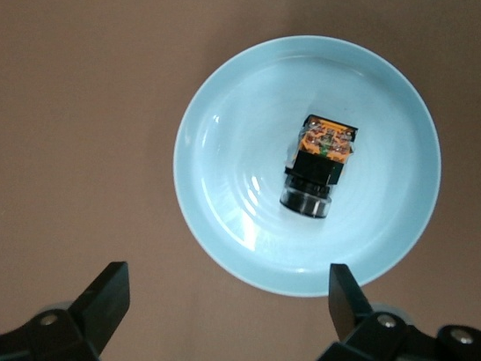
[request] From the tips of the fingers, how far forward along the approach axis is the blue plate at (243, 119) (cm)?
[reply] 9.4cm
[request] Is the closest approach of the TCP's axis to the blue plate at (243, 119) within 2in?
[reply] no
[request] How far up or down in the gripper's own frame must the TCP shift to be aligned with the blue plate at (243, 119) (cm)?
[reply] up: 7.9cm
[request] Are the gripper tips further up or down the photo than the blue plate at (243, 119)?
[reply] down
